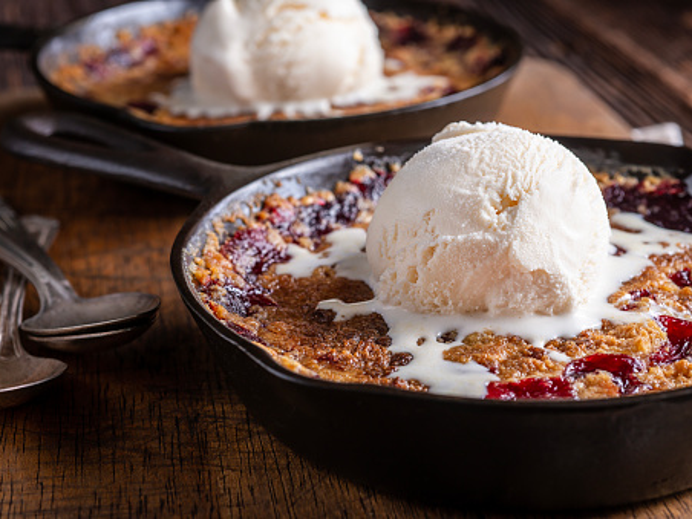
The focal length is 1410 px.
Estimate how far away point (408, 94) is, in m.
0.500
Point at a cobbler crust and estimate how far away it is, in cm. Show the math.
Location: (170, 62)
Edge pixels: (51, 77), (504, 55)
Span in the image = √((504 - 51)² + (77 - 55)²) = 454 px
True span ≈ 17.4 cm
Depth = focal length · true span / span in the image = 1410 · 17.4 / 454 = 54.0 cm
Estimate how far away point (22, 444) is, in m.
0.332
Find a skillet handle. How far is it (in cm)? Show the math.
Location: (115, 155)
Edge pixels: (5, 127), (253, 179)
Span in the image = √((253 - 5)² + (179 - 127)²) = 253 px
True span ≈ 7.0 cm
Depth = focal length · true span / span in the image = 1410 · 7.0 / 253 = 39.0 cm
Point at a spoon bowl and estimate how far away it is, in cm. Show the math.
Location: (94, 316)
Edge pixels: (20, 326), (159, 305)
Span in the image = √((159 - 20)² + (326 - 305)²) = 141 px
True span ≈ 3.7 cm
Depth = focal length · true span / span in the image = 1410 · 3.7 / 141 = 37.0 cm
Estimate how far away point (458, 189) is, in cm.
33.8
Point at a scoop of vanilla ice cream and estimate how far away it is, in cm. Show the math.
Location: (489, 227)
Edge pixels: (369, 236), (605, 215)
Span in the image = √((605 - 369)² + (236 - 215)²) = 237 px
True span ≈ 5.7 cm
Depth = focal length · true span / span in the image = 1410 · 5.7 / 237 = 33.9 cm
